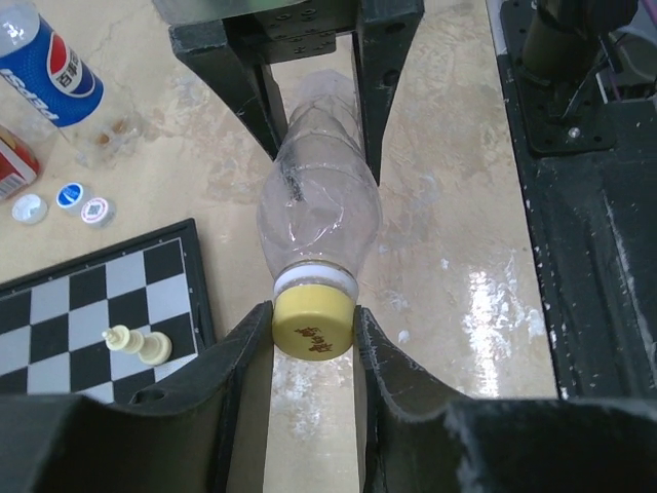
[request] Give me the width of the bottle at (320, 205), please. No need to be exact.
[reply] 2 inches
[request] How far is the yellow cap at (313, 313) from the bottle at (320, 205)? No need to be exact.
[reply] 2 inches
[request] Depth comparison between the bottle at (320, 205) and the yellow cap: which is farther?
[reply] the bottle
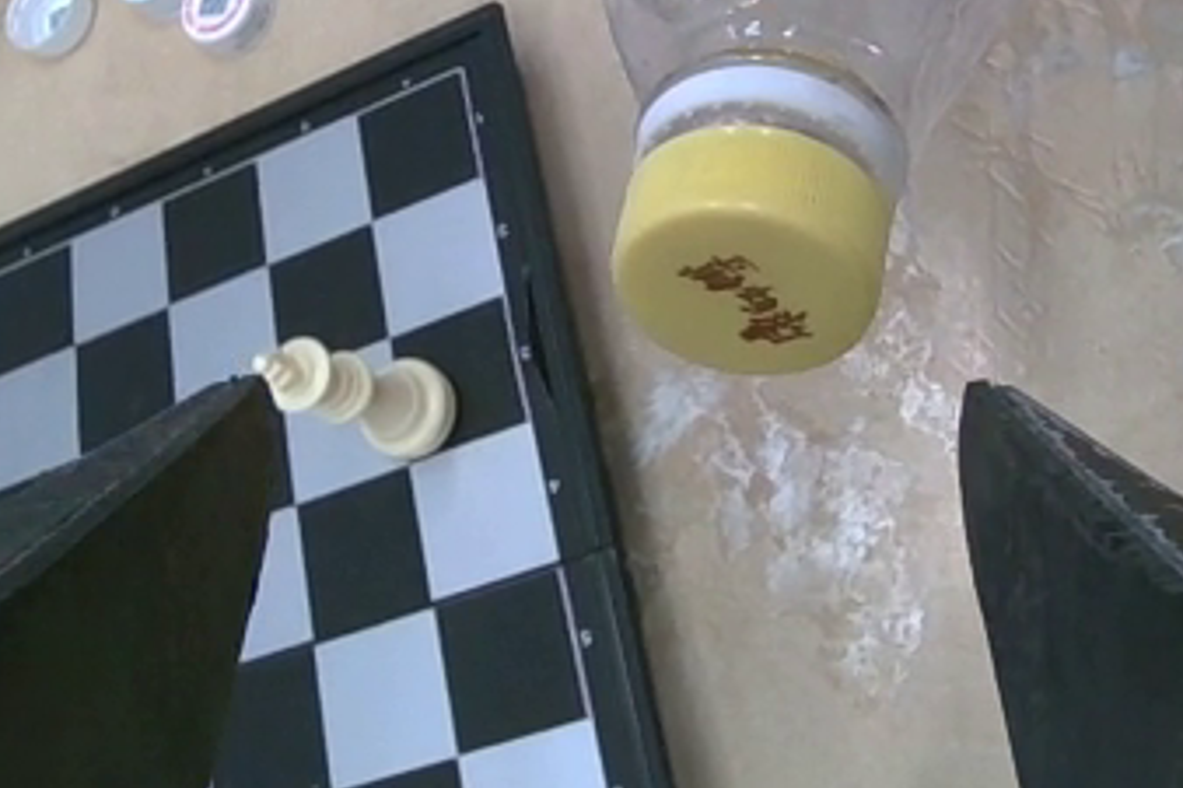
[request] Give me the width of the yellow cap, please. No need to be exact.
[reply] 1 inch
